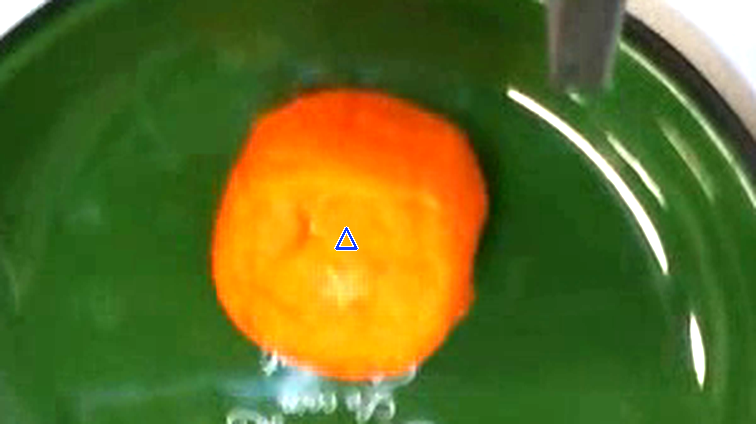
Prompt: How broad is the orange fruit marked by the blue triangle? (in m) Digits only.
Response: 0.057

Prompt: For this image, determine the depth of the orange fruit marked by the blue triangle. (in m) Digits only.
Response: 0.326

